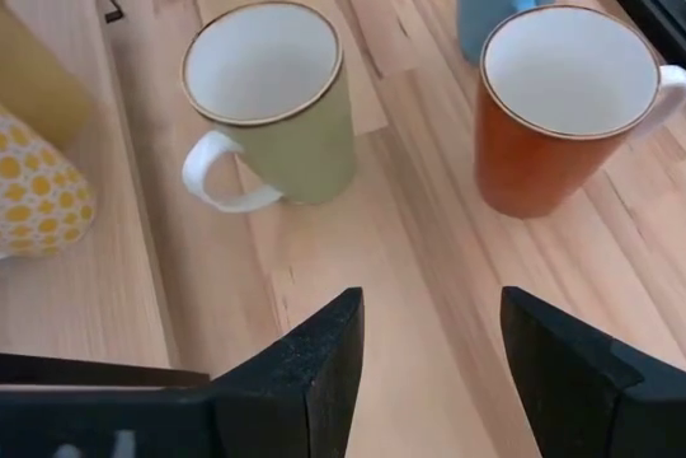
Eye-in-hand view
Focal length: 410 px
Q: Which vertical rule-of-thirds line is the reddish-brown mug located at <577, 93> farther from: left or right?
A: left
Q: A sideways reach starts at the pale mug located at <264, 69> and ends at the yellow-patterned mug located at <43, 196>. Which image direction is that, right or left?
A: left
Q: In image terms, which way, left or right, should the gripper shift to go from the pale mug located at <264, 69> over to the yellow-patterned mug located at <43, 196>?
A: left
